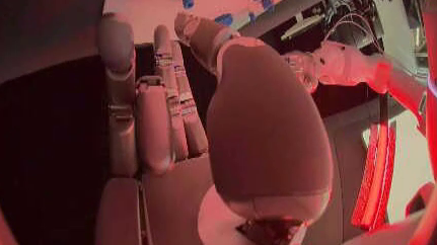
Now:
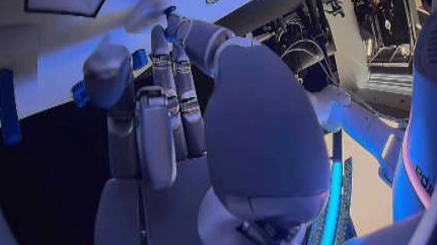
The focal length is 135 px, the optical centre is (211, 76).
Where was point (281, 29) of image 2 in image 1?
[331, 11]
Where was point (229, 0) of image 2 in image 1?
out of view
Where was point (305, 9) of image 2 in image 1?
out of view
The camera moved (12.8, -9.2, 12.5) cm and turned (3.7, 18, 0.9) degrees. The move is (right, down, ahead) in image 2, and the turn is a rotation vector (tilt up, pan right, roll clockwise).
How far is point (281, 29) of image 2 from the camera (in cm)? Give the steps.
In image 1: (331, 11)
Lens distortion: too large to triangulate
Depth by eye ~ 115.8 cm
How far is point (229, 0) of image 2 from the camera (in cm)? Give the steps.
In image 1: out of view, so can't triangulate
Depth by eye ~ 17.7 cm
